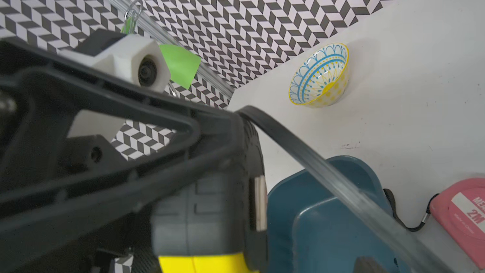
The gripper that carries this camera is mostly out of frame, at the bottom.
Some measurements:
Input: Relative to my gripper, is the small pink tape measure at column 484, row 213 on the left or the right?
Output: Right.
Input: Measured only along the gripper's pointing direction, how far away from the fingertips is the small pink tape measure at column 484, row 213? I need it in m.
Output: 0.072 m.
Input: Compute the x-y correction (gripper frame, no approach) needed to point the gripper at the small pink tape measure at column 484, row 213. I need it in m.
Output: 0.186 m to the right, then 0.039 m down.
